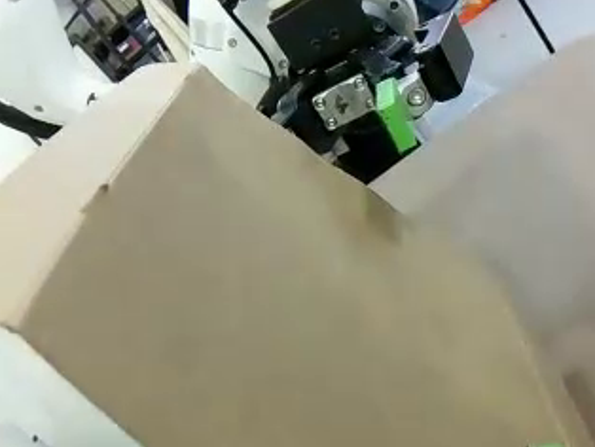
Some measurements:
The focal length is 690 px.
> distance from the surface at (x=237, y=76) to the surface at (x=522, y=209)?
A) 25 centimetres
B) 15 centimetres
A) 25 centimetres
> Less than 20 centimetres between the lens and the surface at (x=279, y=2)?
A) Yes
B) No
B) No
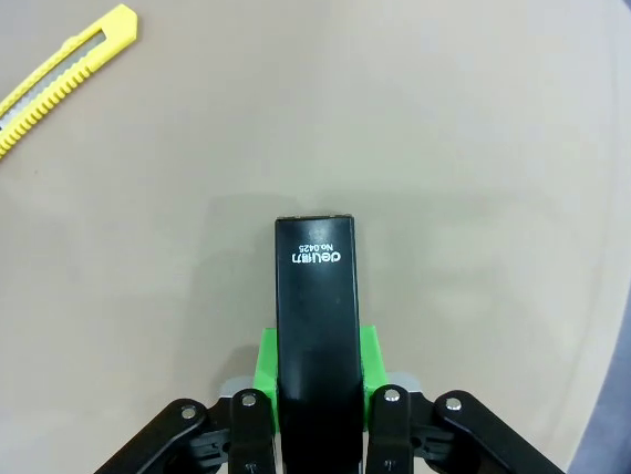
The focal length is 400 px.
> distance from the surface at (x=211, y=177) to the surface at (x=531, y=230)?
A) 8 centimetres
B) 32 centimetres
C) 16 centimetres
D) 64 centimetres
C) 16 centimetres
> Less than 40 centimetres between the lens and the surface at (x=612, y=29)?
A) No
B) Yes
B) Yes
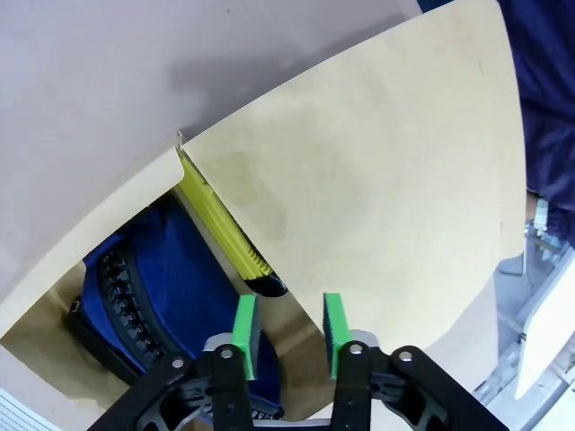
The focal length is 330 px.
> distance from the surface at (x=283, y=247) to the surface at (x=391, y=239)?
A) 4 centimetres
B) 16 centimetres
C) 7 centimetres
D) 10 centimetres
C) 7 centimetres
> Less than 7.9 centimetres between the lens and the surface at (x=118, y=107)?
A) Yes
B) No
B) No
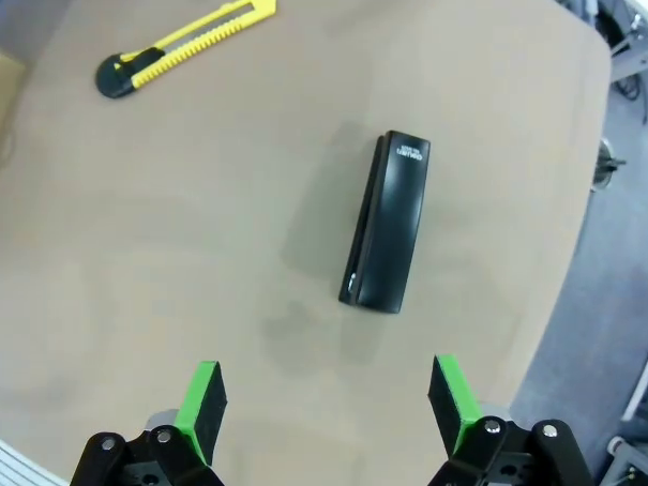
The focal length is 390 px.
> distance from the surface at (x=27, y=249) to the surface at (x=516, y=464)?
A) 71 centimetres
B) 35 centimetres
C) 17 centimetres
B) 35 centimetres
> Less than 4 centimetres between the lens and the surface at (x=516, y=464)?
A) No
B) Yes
A) No
